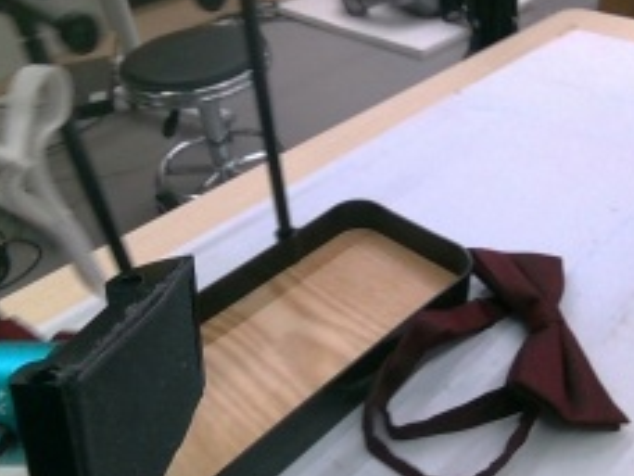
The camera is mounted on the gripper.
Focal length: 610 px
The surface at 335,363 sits 29.7cm from the camera.
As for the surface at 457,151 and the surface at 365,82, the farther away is the surface at 365,82.
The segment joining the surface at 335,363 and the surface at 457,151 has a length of 22.5cm.
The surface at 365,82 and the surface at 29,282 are 120.5cm apart.
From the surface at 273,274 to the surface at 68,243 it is 14.8cm.
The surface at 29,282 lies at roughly 145.3cm from the camera.
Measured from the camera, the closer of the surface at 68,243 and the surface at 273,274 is the surface at 68,243.
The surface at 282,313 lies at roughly 32.9cm from the camera.
